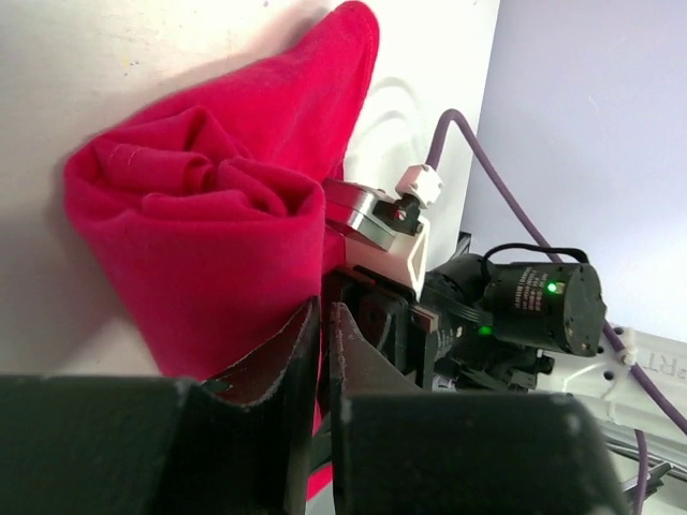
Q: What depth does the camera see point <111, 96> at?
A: around 131 mm
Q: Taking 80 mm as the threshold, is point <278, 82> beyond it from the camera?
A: yes
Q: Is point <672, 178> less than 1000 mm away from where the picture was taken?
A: yes
